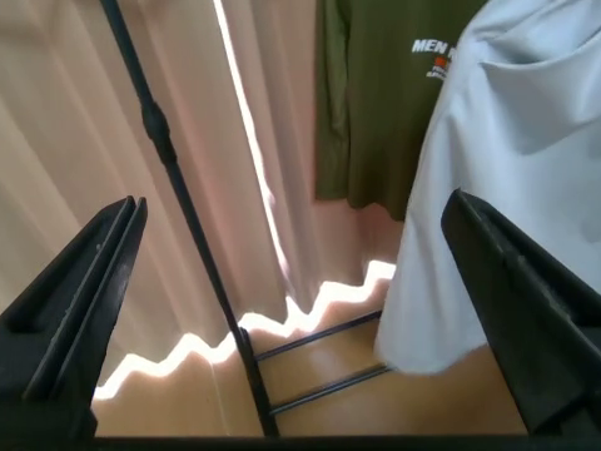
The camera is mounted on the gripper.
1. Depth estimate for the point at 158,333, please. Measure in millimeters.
Approximately 1129 mm.
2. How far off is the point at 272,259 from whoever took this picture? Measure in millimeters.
Approximately 1077 mm.
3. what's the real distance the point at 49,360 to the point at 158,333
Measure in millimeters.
Approximately 1132 mm.
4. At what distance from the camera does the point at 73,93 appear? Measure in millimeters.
Approximately 701 mm.
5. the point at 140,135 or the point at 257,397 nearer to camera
The point at 140,135.
